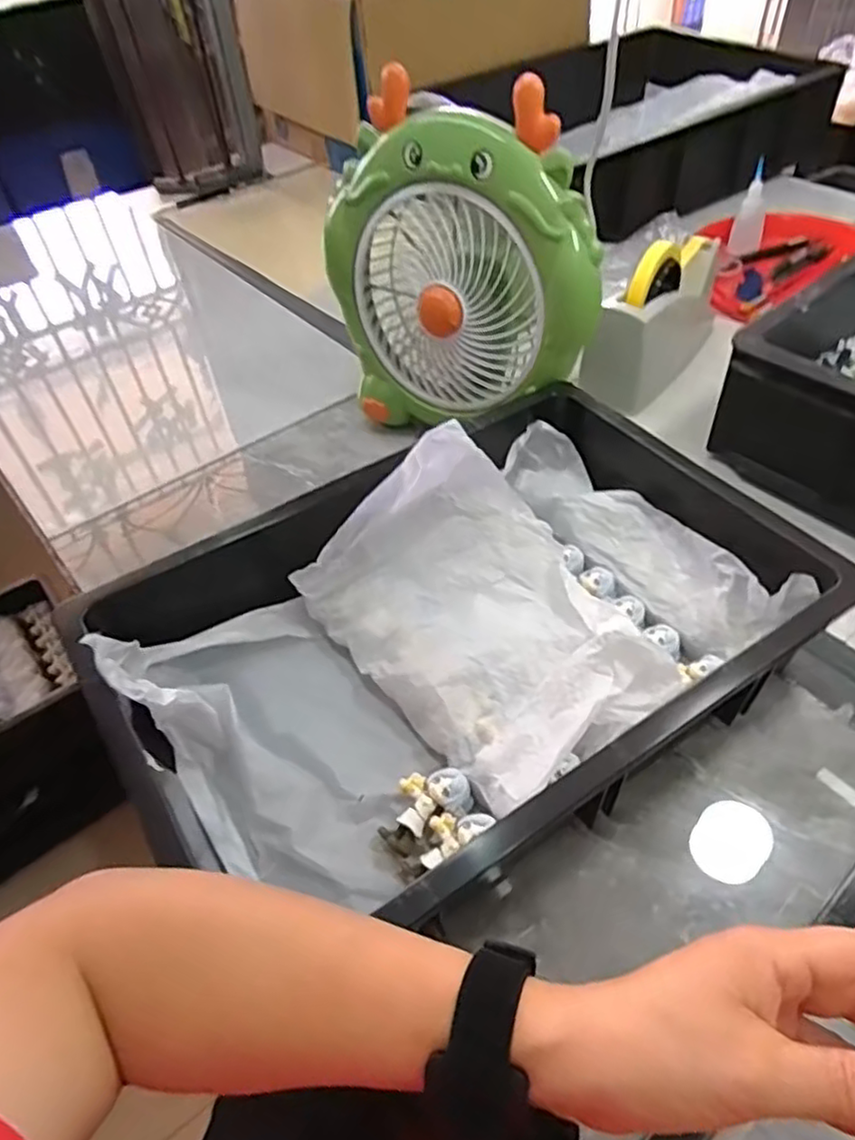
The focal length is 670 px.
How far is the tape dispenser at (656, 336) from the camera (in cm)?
72.1
